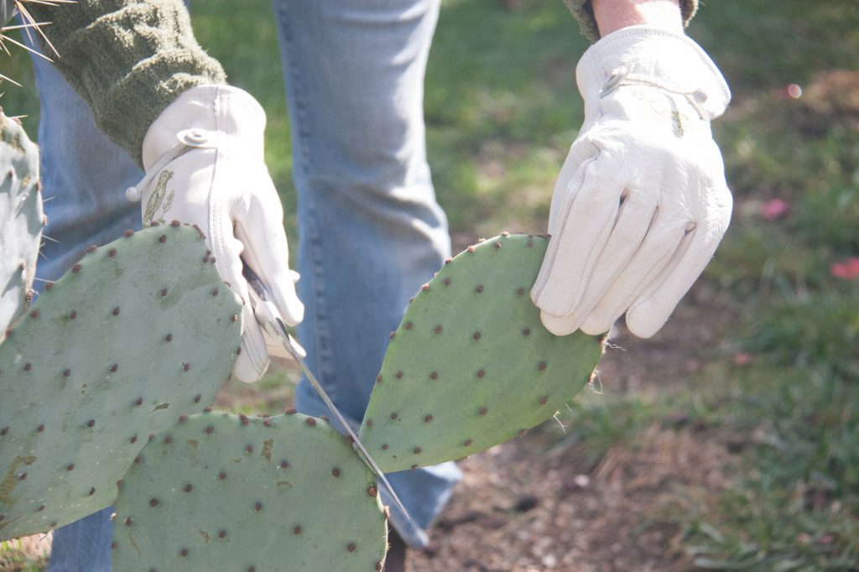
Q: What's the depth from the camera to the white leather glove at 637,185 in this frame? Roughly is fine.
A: 926 millimetres
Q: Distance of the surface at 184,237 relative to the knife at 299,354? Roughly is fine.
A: 110 millimetres
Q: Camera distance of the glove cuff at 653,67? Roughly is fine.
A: 992 millimetres
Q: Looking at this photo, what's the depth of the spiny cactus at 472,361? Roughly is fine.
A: 971 millimetres
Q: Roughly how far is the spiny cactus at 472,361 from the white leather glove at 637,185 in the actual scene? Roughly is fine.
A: 159 millimetres
